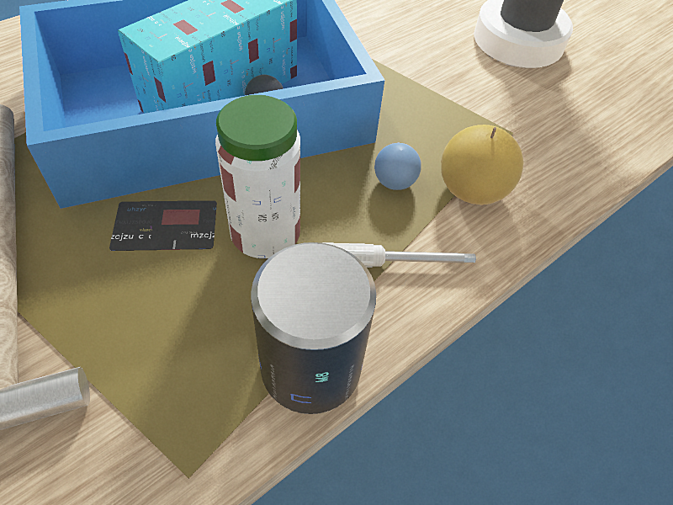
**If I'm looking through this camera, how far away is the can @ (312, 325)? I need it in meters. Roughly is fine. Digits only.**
0.31

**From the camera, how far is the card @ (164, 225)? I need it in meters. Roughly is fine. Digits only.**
0.48

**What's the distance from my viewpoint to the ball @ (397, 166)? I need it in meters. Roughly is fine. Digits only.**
0.49

